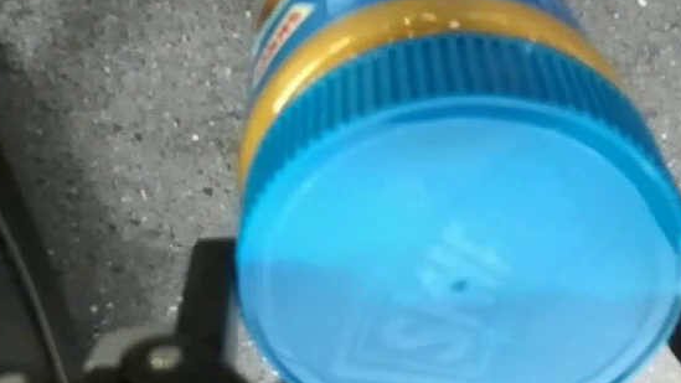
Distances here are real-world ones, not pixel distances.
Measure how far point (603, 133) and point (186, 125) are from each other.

16.8 cm.

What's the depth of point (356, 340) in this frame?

15.0 cm.

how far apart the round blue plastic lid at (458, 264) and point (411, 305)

1.1 cm.

